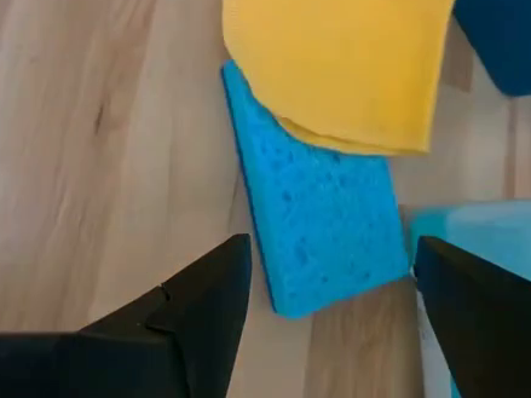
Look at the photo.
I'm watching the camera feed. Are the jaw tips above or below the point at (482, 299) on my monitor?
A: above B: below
A: above

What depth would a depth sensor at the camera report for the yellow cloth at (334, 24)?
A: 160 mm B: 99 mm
A: 160 mm

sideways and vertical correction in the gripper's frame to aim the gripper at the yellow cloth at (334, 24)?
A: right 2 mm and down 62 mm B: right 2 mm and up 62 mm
B: right 2 mm and up 62 mm

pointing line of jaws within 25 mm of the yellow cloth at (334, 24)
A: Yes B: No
B: No

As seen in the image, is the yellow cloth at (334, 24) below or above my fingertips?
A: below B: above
B: above

